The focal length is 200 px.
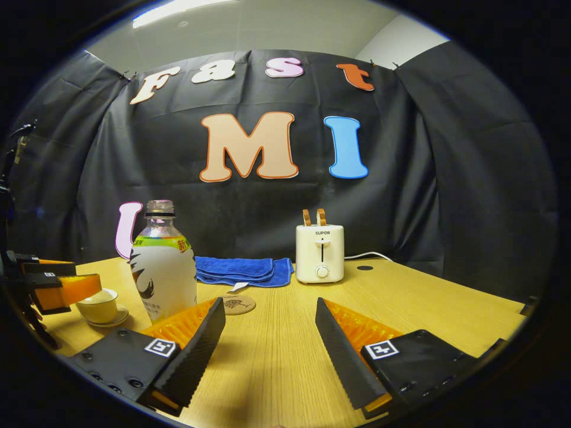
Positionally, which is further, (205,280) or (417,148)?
(417,148)

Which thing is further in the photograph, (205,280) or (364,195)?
(364,195)

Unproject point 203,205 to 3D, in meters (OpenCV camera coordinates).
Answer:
(-0.337, -0.042, 0.731)

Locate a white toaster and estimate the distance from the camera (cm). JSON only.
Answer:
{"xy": [320, 252], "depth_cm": 49.5}

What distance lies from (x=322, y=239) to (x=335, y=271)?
108mm

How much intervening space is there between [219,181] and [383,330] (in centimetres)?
78.7

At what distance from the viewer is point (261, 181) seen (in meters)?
0.776

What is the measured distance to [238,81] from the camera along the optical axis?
30.60 inches

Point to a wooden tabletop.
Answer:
[429, 309]

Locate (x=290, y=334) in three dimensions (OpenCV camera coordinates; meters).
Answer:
(0.011, 0.225, 0.257)

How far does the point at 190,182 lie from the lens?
72.1 centimetres

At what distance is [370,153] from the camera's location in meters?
0.767

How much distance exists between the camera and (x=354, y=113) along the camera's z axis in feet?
2.516

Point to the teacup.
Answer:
(97, 305)

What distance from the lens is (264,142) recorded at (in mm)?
773

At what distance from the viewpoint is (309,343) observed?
225mm

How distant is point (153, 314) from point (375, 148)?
94.9cm

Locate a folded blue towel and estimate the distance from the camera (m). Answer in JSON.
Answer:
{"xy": [242, 269], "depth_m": 0.601}

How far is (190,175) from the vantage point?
2.365 ft

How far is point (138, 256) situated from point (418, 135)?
3.598ft

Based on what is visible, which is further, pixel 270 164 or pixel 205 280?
pixel 270 164
